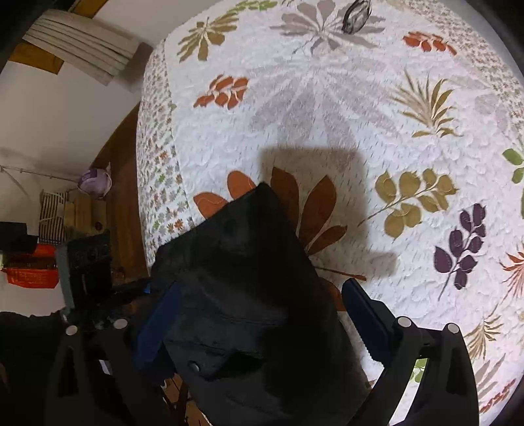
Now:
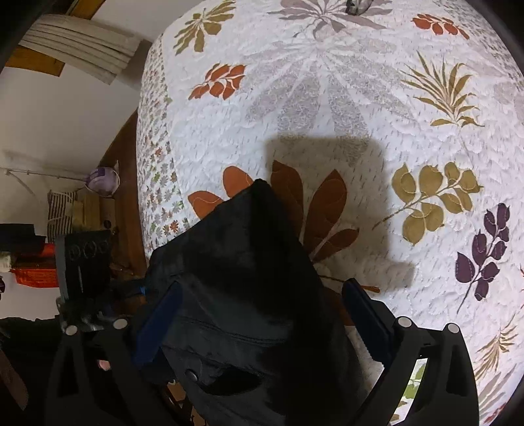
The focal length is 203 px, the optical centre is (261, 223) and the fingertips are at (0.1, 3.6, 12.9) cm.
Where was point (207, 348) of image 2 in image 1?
[213, 337]
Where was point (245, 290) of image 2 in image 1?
[251, 279]
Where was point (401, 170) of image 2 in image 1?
[383, 175]
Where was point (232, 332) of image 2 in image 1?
[239, 318]
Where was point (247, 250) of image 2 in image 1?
[252, 245]
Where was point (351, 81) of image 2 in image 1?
[342, 97]
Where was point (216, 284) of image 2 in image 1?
[223, 276]
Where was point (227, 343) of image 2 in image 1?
[234, 330]
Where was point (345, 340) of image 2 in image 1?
[338, 324]
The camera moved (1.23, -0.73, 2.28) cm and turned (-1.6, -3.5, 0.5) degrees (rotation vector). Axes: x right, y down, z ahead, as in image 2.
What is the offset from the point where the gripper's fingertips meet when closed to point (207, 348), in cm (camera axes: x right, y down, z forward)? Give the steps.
In image 1: (213, 337)
Lens distortion: too large to triangulate
Depth ~ 14.9 cm
Right of the camera ~ -4.8 cm
Down from the camera ~ 11.1 cm
From the fingertips = (right, down, depth) - fingertips = (-4.8, 11.1, 14.9) - (0.1, 3.6, 12.9) = (-4.9, 7.5, 2.0) cm
Would the fingertips close on that exact spot? no
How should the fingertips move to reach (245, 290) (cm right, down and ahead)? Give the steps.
In image 1: (251, 279)
Lens distortion: small
Without the rotation = (251, 279) rotated by (1.6, 3.5, -0.5) degrees = (264, 273)
Disparity in x = 264 - 245 = 19 px
Pixels from centre = 264 - 261 = 3 px
Depth = (focal length * move right - pixels from centre * move ahead) / disparity = (203 * 1.23 - 3 * 2.28) / 19 = (249.69 - 6.84) / 19 = 242.85 / 19 = 12.8 cm
Right of the camera ~ -1.0 cm
Down from the camera ~ 4.5 cm
From the fingertips = (right, down, depth) - fingertips = (-1.0, 4.5, 12.8) - (0.1, 3.6, 12.9) = (-1.1, 0.9, -0.1) cm
Would the fingertips close on that exact spot? yes
